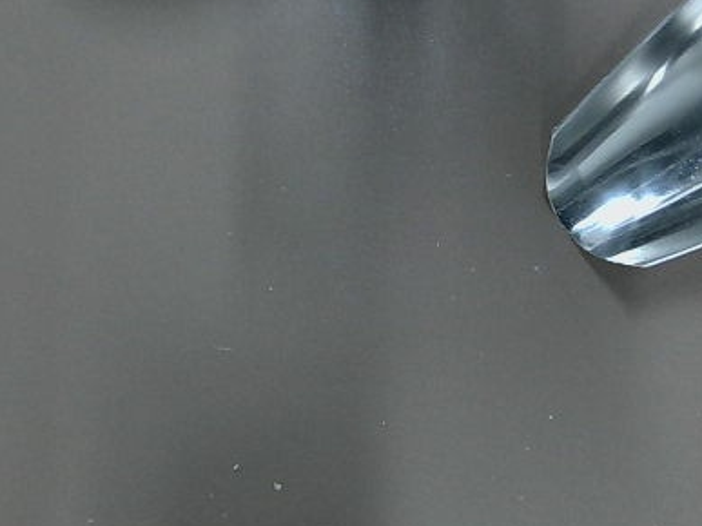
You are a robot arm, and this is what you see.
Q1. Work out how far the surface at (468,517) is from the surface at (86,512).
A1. About 160 millimetres.

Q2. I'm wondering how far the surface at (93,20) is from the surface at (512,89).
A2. About 192 millimetres.

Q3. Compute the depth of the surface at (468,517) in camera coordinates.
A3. About 347 millimetres.

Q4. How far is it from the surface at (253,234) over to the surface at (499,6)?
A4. About 150 millimetres.

